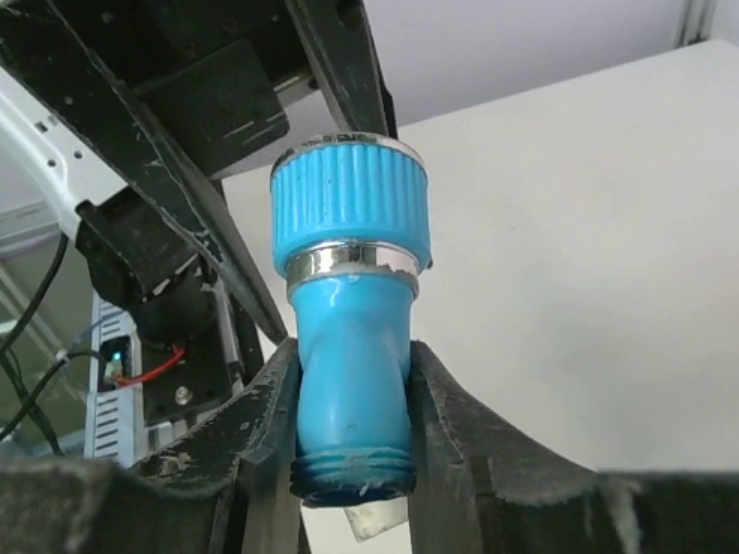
dist pixel 441,387 to pixel 552,366, in cm? No need to be exact. Just the number.
36
Could you check which is nearer to the camera, pixel 203,26 or pixel 552,366?
pixel 203,26
distance from camera to pixel 441,387, in cm? No need to be exact. Just the number.
11
Work out how far pixel 317,303 is from the camera's viewpoint. Report lengths in cm. No need to be exact. Just the number.
12
Pixel 399,60 — depth, in cm? No need to be exact. Just the number.
76
Depth estimate for pixel 435,396, please. Report lengths in cm. No need to be exact. Just the number.
10
